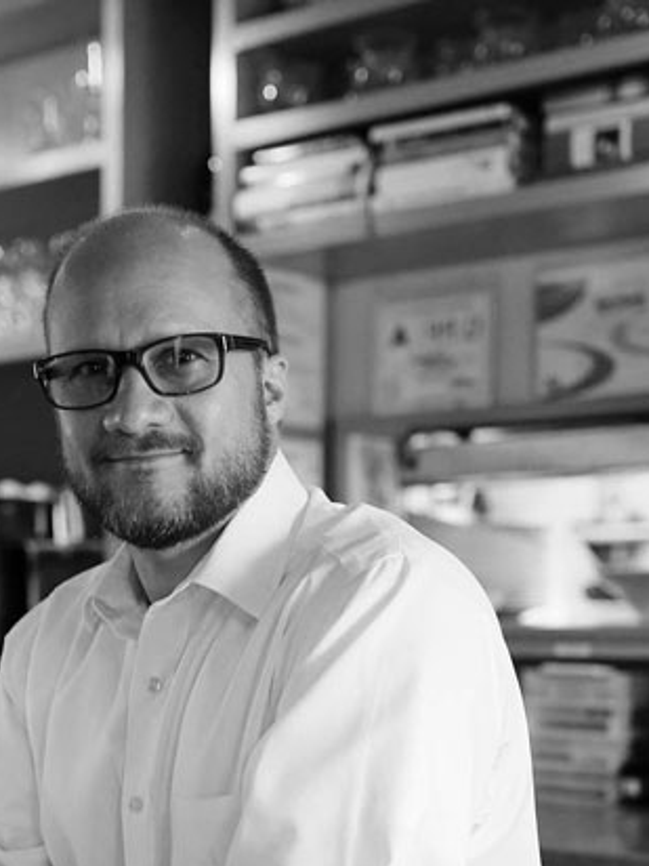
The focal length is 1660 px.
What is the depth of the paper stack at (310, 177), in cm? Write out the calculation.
Endpoints: (234, 194), (371, 168)
Real size ≈ 28.1 cm
Size in the image = √((371 − 234)² + (194 − 168)²) = 139 px
Distance = focal length × real size / size in the image = 1660 × 28.1 / 139 = 335.6 cm
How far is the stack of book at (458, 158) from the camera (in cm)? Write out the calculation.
Endpoints: (372, 171), (525, 146)
Real size ≈ 29.5 cm
Size in the image = √((525 − 372)² + (171 − 146)²) = 155 px
Distance = focal length × real size / size in the image = 1660 × 29.5 / 155 = 315.9 cm
